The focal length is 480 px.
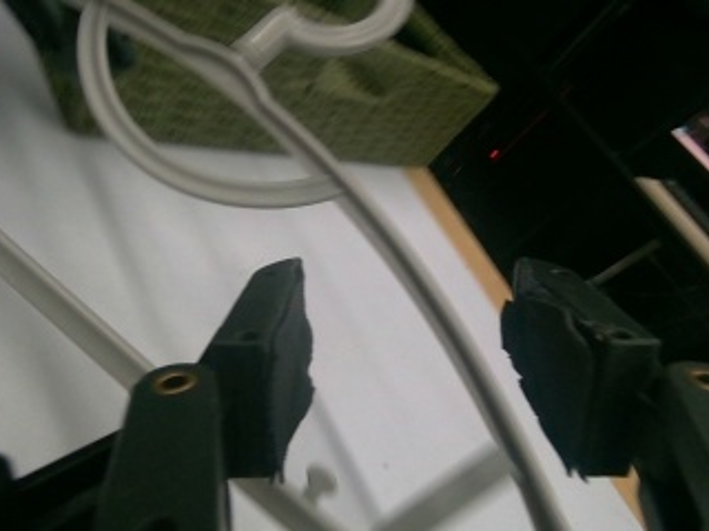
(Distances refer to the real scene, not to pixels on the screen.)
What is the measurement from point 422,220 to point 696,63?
53.60 inches

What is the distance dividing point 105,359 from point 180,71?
0.176 m

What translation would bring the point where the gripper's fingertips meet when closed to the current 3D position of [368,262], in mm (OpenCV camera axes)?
(0, -9, 282)

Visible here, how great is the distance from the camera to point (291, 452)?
9.85 inches

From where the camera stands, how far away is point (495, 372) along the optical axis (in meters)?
0.406

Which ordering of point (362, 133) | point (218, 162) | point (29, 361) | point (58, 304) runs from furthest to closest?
point (362, 133)
point (218, 162)
point (58, 304)
point (29, 361)

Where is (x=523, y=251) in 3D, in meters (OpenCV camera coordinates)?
(0.637, -0.054, 1.792)

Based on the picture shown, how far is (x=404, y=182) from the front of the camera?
1.712 ft

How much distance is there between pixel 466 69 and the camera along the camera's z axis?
0.522 m

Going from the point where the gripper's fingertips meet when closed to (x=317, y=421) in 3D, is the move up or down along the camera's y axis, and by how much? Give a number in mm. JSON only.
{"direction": "down", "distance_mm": 81}

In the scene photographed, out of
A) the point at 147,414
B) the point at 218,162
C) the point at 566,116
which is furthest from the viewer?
the point at 566,116

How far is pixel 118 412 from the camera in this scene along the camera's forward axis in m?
0.212

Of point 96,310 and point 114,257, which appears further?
point 114,257

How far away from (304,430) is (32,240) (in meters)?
0.166

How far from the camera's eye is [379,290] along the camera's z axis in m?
0.379

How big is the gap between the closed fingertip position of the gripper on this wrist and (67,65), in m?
0.188

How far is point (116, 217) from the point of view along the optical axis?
0.892 feet

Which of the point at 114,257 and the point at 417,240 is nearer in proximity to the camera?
the point at 114,257

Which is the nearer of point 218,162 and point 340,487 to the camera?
point 340,487

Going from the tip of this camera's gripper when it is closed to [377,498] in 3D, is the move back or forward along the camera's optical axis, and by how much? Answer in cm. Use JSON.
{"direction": "forward", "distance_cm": 15.3}

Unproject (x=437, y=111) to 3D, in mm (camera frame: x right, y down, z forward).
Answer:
(82, -152, 472)

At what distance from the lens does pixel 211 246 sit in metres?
0.301

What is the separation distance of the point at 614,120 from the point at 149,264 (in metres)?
1.597

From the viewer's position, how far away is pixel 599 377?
0.225 ft

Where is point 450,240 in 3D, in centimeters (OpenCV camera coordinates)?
(10.5, -2.8, 52.0)

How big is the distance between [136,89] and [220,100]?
5.6 cm

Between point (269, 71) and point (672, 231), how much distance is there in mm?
981
